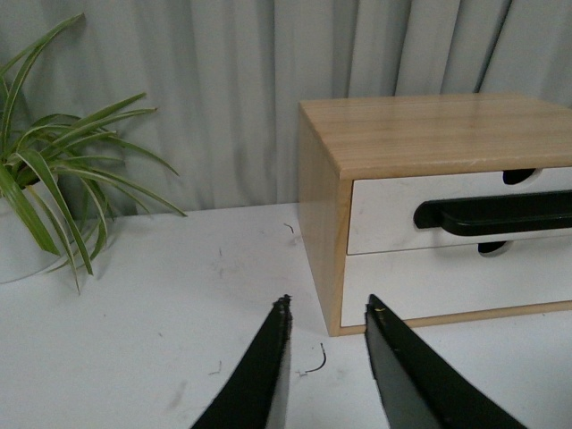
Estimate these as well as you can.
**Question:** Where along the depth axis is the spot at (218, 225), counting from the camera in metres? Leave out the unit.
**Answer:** 0.621

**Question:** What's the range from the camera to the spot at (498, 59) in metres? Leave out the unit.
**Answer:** 0.546

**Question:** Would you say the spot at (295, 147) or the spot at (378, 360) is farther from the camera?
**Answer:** spot at (295, 147)

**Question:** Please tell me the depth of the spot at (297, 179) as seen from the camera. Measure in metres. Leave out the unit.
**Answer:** 0.639

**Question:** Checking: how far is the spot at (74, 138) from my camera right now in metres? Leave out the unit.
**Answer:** 0.516

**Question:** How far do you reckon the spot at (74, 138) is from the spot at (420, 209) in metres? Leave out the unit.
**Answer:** 0.484

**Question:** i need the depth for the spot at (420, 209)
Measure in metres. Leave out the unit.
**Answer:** 0.325

